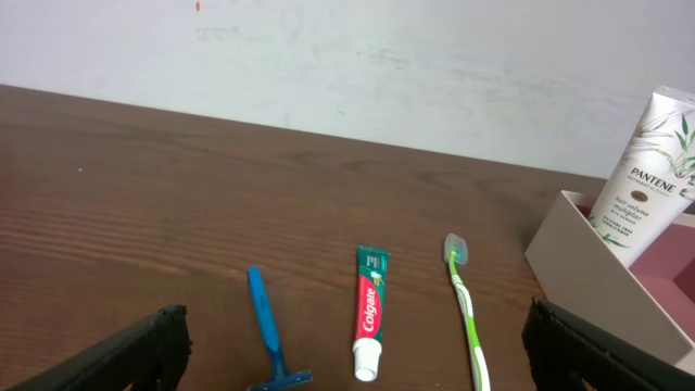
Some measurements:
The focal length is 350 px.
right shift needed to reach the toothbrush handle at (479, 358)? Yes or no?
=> yes
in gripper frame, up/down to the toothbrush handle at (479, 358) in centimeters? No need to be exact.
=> 16 centimeters down
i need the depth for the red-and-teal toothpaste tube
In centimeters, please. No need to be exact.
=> 35 centimeters
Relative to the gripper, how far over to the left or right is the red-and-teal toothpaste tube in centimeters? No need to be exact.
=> 2 centimeters to the right
